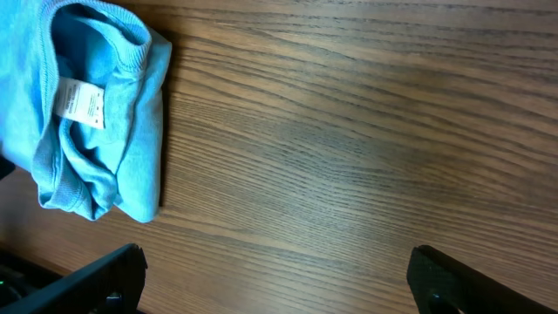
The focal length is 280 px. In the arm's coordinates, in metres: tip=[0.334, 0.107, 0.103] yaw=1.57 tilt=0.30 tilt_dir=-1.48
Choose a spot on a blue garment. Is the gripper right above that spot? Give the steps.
Blue garment: at (80, 39)
Going straight down, the gripper lands at: (326, 138)
Error right in the picture: about -0.153 m
Error up in the picture: about 0.061 m
Picture right, in the arm's axes = (cos(yaw), sin(yaw)) = (cos(1.57), sin(1.57)) = (0.001, 1.000)
Picture up, in the arm's axes = (-sin(yaw), cos(yaw)) = (-1.000, 0.001)
Move = error right * picture right + error up * picture up = -0.153 * (0.001, 1.000) + 0.061 * (-1.000, 0.001) = (-0.061, -0.153) m
New position = tip + move = (0.334, 0.107) + (-0.061, -0.153) = (0.273, -0.046) m
Distance to move = sqrt((-0.061)^2 + (-0.153)^2) = 0.165 m
Lined up (within 0.02 m)? 0.165 >= 0.02, so no
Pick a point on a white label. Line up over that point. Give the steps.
White label: at (78, 99)
Going straight down, the gripper lands at: (326, 138)
Error right in the picture: about -0.158 m
Error up in the picture: about 0.025 m
Picture right, in the arm's axes = (cos(yaw), sin(yaw)) = (cos(1.57), sin(1.57)) = (0.001, 1.000)
Picture up, in the arm's axes = (-sin(yaw), cos(yaw)) = (-1.000, 0.001)
Move = error right * picture right + error up * picture up = -0.158 * (0.001, 1.000) + 0.025 * (-1.000, 0.001) = (-0.025, -0.158) m
New position = tip + move = (0.334, 0.107) + (-0.025, -0.158) = (0.309, -0.051) m
Distance to move = sqrt((-0.025)^2 + (-0.158)^2) = 0.160 m
Lined up before the move (within 0.02 m)? 0.160 >= 0.02, so no
